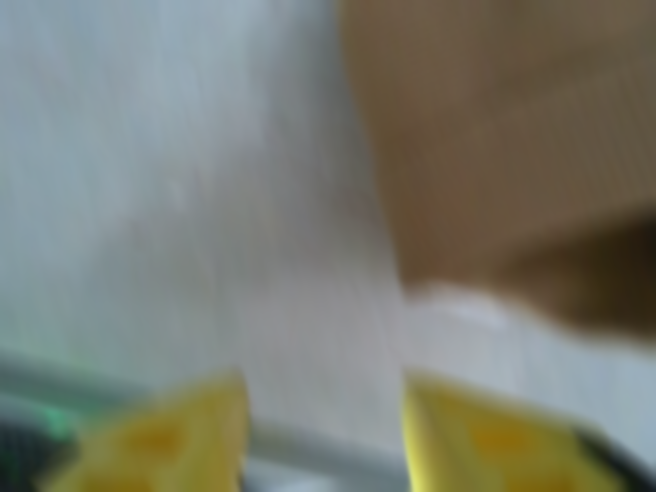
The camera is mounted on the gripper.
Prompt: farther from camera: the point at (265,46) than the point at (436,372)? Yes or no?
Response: No.

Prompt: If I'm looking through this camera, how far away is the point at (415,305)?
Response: 5 in.

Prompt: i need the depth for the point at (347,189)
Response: 4 in.

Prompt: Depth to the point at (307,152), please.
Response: 4 in.

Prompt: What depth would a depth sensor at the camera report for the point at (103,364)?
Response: 5 in.

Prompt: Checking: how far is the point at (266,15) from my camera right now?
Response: 3 in.

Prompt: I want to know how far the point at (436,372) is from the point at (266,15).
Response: 4 in.

